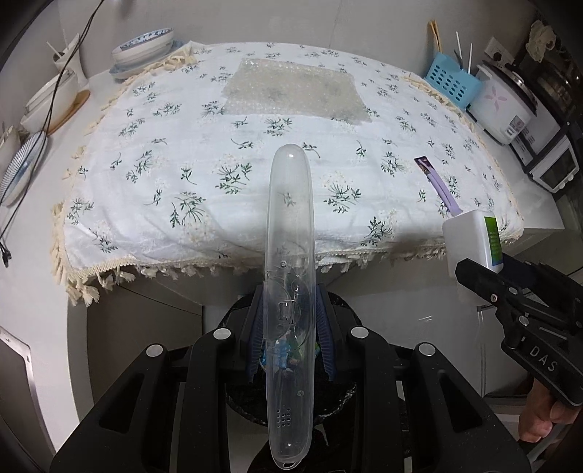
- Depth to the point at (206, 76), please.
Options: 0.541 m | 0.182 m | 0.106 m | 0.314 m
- 0.314 m
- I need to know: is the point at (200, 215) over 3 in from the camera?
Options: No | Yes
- Yes
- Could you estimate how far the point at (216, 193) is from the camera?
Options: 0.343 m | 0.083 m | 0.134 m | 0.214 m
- 0.214 m
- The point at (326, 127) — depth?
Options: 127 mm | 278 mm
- 278 mm
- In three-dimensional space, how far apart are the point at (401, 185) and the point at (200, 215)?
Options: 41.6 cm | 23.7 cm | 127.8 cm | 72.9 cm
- 23.7 cm
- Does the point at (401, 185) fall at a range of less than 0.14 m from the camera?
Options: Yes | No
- No
